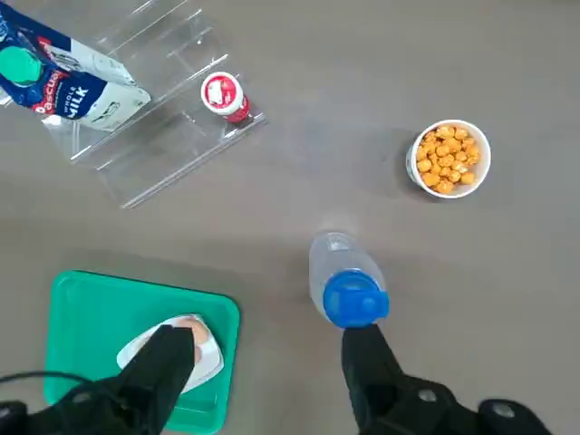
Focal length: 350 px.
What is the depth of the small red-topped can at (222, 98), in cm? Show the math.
True span ≈ 5.4 cm
Edges: (207, 107), (241, 89)
Span in the image = √((241 − 207)² + (107 − 89)²) = 38 px
Distance = focal length × true span ÷ span in the image = 350 × 5.4 ÷ 38 = 49.7 cm
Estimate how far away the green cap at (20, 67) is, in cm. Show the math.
True span ≈ 3.0 cm
Edges: (20, 48), (20, 83)
Span in the image = 83 − 48 = 35 px
Distance = focal length × true span ÷ span in the image = 350 × 3.0 ÷ 35 = 30.0 cm
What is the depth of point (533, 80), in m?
0.564
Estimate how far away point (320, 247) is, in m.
0.527
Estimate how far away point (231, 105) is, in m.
0.479
